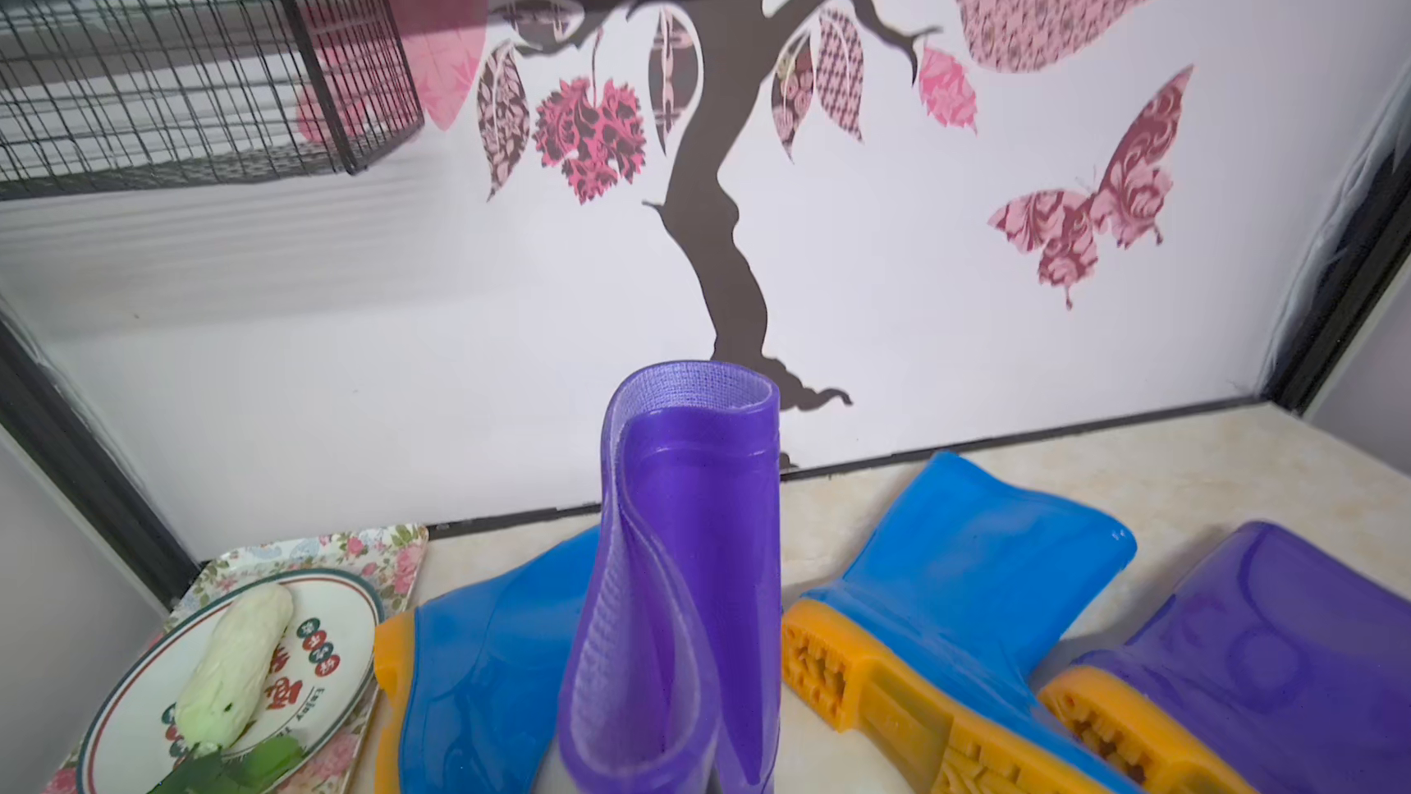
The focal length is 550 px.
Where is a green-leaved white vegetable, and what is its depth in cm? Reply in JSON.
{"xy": [217, 700], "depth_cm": 37.6}
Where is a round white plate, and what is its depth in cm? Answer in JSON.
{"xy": [322, 663], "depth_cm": 43.2}
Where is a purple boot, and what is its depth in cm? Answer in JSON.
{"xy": [1263, 704], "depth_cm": 30.3}
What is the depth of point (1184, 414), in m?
0.616
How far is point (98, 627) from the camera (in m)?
0.482
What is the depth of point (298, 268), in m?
0.450
